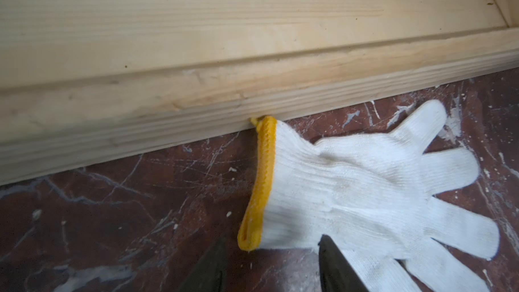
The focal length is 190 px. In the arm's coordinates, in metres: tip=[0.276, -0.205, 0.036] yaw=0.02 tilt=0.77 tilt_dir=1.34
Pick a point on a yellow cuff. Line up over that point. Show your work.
Yellow cuff: at (249, 236)
Spot straight below the gripper: (267, 241)
Gap right in the image ≈ -0.010 m
Gap up in the image ≈ 0.002 m
Image right, in the arm's axes = (cos(yaw), sin(yaw)) = (cos(0.02), sin(0.02)) = (1.000, 0.020)
Image up, in the arm's axes = (-sin(yaw), cos(yaw)) = (-0.020, 1.000)
Move = gap right × image right + gap up × image up = -0.010 × (1.000, 0.020) + 0.002 × (-0.020, 1.000) = (-0.010, 0.002) m
Goal = tip + move = (0.276, -0.205) + (-0.010, 0.002) = (0.266, -0.203) m
Length of the move = √((-0.010)² + 0.002²) = 0.010 m
Lined up already (within 0.02 m)? 0.010 < 0.02, so yes
